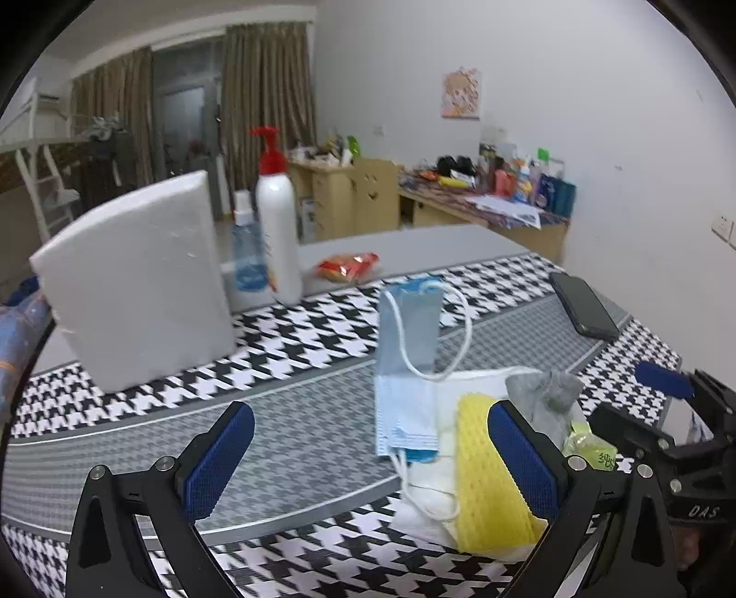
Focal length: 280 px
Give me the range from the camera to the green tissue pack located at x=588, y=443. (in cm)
12.6 centimeters
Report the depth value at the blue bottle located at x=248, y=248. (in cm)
31.7 centimeters
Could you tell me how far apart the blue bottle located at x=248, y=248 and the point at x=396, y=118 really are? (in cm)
193.6 centimeters
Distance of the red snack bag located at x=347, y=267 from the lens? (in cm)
35.4 centimeters
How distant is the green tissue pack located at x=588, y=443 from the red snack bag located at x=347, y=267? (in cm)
31.8 centimeters
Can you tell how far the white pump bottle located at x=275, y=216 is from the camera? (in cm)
25.7 centimeters
